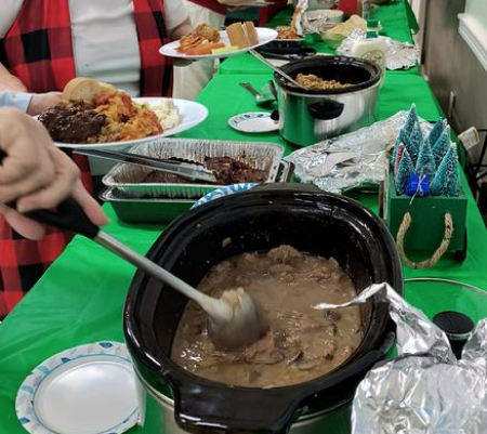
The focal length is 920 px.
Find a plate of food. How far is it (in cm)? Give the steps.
Location: (116, 116)
Edges: (38, 118), (207, 114)
Size in pixels = √((207 − 38)² + (118 − 114)²) = 169 px
Actual size ≈ 25.1 cm
Depth = focal length × actual size / size in pixels = 920 × 25.1 / 169 = 136.6 cm
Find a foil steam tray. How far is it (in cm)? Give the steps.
Location: (162, 204)
Edges: (115, 212), (290, 178)
Size in pixels = √((290 − 115)² + (212 − 178)²) = 178 px
Actual size ≈ 24.1 cm
Depth = focal length × actual size / size in pixels = 920 × 24.1 / 178 = 124.6 cm
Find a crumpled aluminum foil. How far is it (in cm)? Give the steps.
Location: (350, 156)
Edges: (299, 178), (429, 123)
Size in pixels = √((429 − 299)² + (178 − 123)²) = 141 px
Actual size ≈ 20.6 cm
Depth = focal length × actual size / size in pixels = 920 × 20.6 / 141 = 134.4 cm
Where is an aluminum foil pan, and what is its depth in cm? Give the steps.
Location: (189, 152)
Edges: (103, 180), (283, 149)
Size in pixels = √((283 − 103)² + (180 − 149)²) = 183 px
Actual size ≈ 26.2 cm
Depth = focal length × actual size / size in pixels = 920 × 26.2 / 183 = 131.7 cm
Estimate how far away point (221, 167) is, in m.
1.277
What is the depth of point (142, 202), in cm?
123.6
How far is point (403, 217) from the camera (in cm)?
114.2
